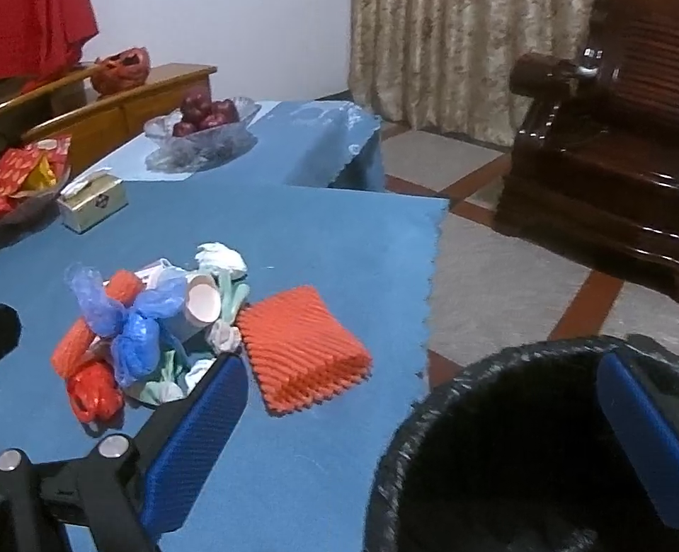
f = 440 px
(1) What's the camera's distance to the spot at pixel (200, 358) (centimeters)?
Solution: It's about 43.6 centimeters away.
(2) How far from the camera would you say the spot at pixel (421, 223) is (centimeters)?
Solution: That's 59.5 centimeters.
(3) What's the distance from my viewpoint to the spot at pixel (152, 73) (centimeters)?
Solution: The camera is 161.6 centimeters from the spot at pixel (152, 73).
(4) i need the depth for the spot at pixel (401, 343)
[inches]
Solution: Roughly 17.1 inches from the viewpoint.
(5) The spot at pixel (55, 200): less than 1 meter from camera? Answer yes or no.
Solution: Yes.
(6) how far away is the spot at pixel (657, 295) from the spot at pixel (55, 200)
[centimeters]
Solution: Just about 162.6 centimeters.
